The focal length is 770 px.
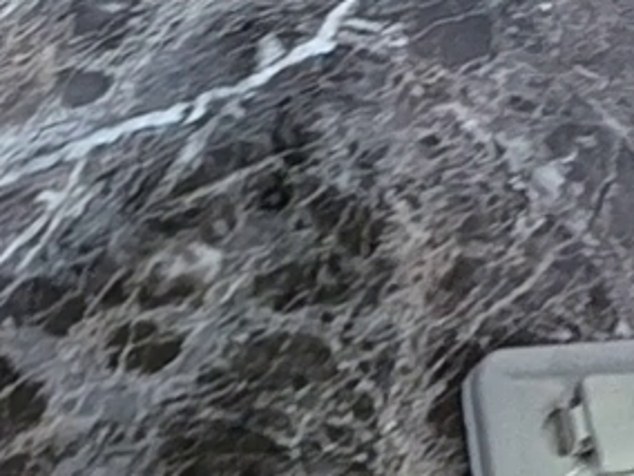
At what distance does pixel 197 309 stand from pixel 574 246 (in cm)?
11.4

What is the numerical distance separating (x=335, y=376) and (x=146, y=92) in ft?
0.331

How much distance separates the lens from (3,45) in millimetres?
222

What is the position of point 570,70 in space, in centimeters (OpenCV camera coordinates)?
(9.0, -5.8, 25.7)

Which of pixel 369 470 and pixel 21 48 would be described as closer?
pixel 369 470

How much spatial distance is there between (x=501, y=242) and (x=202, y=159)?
3.52 inches

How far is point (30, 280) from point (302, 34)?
117 mm

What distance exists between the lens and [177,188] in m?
0.209

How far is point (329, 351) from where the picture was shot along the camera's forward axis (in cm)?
19.6

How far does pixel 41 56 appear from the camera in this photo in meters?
0.222

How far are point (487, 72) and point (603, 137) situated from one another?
4.5cm

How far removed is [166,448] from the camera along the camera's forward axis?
0.177 m

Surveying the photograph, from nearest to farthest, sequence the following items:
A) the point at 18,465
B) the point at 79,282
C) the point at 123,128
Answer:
the point at 18,465
the point at 79,282
the point at 123,128

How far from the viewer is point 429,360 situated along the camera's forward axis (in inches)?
7.85

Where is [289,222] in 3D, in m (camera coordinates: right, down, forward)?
(-0.008, -0.004, 0.210)

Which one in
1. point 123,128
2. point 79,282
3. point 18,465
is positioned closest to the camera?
point 18,465

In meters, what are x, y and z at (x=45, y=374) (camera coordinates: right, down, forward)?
(-0.067, 0.034, 0.180)

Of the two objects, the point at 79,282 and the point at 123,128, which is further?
the point at 123,128

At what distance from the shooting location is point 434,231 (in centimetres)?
21.7

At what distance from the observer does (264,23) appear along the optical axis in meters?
0.242

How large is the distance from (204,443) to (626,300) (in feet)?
0.426

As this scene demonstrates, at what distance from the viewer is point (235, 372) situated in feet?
0.620
